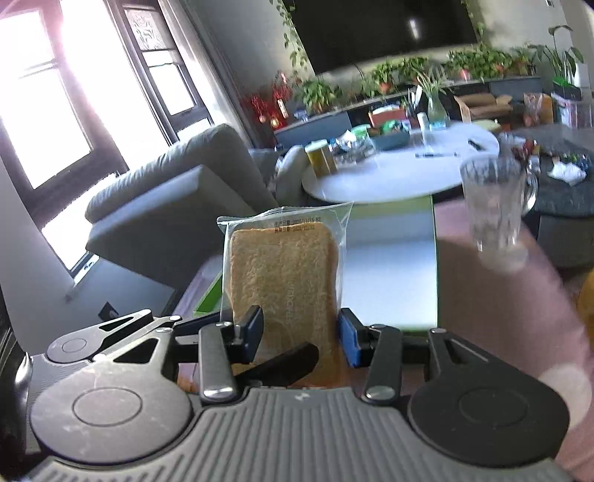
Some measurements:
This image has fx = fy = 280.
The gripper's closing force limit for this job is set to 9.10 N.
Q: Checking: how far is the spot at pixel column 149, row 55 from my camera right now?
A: 1.51m
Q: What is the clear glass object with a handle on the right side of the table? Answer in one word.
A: Pitcher
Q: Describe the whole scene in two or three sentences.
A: A black and grey gripper is in front of a clear bag holding sliced bread, with an open box and a clear glass pitcher on a pinkish tablecloth behind it. Further back there is a grey sofa by bright windows and a white table with assorted items on it. Green plants line a long surface under a large dark screen on the wall.
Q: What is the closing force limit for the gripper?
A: The closing force limit is 9.10 N.
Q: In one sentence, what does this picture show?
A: It shows a gripper at a clear bag of sliced bread above a table in a bright living room.
